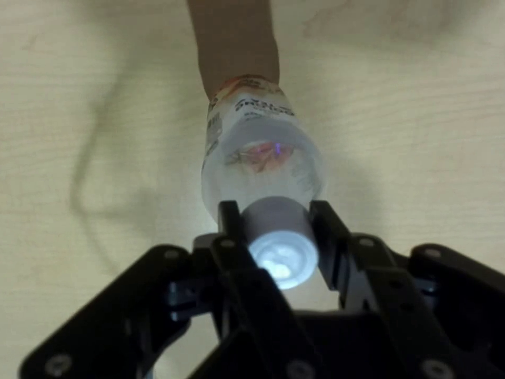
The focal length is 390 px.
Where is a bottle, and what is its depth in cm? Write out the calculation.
Position in the image: (261, 163)
Edges: (201, 176), (323, 187)
Apparent size = √((323 - 201)² + (187 - 176)²) = 122 px
Actual size ≈ 6.1 cm
Depth = focal length · actual size / apparent size = 390 · 6.1 / 122 = 19.5 cm
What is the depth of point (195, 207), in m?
0.41
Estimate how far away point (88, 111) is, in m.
0.36
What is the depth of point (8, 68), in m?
0.34
